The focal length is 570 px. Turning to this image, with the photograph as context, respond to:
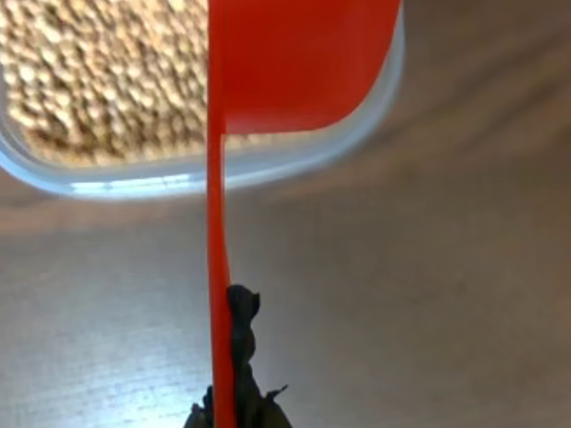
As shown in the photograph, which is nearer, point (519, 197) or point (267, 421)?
point (267, 421)

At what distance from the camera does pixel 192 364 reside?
288mm

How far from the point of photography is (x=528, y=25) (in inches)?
11.27

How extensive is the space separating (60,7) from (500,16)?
20.0cm

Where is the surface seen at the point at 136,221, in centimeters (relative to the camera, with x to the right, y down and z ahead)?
(-7.5, 0.4, 27.7)

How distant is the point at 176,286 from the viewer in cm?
28.2

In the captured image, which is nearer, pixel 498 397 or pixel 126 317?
pixel 126 317

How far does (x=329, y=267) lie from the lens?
289 mm

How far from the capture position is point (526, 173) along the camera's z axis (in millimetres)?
294

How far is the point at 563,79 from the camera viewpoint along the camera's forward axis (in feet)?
0.954

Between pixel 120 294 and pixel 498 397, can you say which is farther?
pixel 498 397

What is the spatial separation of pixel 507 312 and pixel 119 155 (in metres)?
0.210

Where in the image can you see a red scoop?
[305, 26]

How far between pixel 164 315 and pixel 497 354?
17.4cm

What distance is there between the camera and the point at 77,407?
28.4 cm

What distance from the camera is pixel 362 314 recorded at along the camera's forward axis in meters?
0.293

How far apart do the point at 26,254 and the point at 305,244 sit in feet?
0.463

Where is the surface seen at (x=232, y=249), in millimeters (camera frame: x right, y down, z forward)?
(-27, 18, 283)
